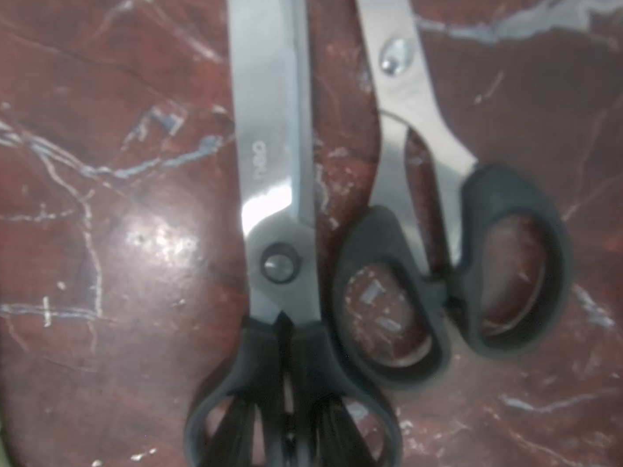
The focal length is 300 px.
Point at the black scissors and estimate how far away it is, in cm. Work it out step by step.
Pixel: (290, 352)
Opposite edges: (244, 236), (570, 267)
Apparent span = √((570 − 244)² + (267 − 236)²) = 327 px
Physical span ≈ 8.2 cm
Distance = focal length × physical span / apparent span = 300 × 8.2 / 327 = 7.5 cm
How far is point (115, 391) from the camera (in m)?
0.093
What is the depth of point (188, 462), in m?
0.095
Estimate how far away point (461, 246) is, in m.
0.073
